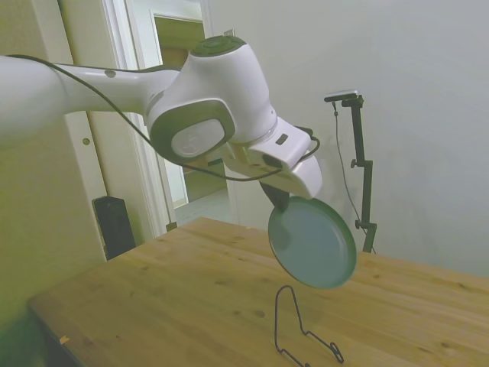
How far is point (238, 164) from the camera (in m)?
0.551
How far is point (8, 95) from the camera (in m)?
0.307
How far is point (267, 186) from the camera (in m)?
0.562
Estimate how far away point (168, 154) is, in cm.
39.5
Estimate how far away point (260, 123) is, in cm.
42.1
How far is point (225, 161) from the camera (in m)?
0.577
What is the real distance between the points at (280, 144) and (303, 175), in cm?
5.7
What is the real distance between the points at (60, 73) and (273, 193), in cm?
37.5
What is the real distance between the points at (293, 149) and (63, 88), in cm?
31.4
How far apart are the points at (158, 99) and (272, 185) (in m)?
0.250
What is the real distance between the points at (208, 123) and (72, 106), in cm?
19.9
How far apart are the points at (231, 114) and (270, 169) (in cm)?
13.7
